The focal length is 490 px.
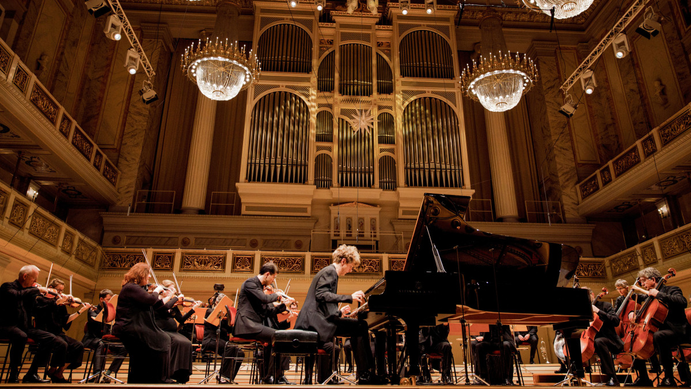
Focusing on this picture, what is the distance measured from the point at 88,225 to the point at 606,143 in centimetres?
1197

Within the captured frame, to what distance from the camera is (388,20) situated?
40.4 feet

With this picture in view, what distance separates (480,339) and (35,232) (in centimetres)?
652

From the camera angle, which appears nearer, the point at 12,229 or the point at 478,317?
the point at 478,317

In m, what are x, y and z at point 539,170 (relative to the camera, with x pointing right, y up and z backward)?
(4.83, 0.59, -12.32)

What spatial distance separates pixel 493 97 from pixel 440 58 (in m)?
3.41

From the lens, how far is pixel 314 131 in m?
10.4

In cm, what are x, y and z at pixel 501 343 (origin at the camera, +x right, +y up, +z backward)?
(151, -144, -478)

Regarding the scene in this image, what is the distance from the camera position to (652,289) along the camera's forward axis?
4.59 m

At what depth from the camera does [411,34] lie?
11.8m

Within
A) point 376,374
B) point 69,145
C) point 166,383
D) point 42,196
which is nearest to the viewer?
point 166,383

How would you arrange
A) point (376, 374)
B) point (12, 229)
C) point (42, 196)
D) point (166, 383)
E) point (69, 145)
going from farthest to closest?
point (42, 196)
point (69, 145)
point (12, 229)
point (376, 374)
point (166, 383)

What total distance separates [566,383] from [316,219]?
6.28 metres

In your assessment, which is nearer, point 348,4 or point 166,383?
point 166,383

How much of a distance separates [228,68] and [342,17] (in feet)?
14.7

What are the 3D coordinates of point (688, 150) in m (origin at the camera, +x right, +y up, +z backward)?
(5.81, 0.75, -8.38)

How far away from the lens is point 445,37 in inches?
464

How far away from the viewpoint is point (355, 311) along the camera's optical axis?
13.5ft

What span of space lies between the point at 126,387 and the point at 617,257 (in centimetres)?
964

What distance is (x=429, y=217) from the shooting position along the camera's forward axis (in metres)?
4.22

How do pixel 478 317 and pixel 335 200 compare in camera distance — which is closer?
pixel 478 317

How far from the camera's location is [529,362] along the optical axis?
9109 millimetres

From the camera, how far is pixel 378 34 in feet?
39.2
